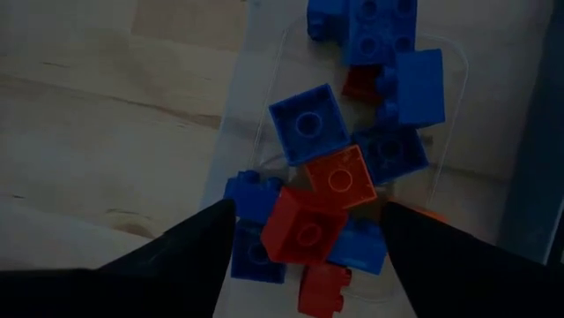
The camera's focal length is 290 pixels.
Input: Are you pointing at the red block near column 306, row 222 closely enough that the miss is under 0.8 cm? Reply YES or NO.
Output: NO
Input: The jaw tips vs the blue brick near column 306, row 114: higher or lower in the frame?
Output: lower
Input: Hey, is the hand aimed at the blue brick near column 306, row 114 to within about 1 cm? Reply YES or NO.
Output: NO
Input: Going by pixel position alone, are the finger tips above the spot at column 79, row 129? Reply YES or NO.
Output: NO
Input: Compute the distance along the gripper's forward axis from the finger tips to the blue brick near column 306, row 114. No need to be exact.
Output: ~5 cm
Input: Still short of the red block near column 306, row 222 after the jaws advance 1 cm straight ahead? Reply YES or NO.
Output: YES
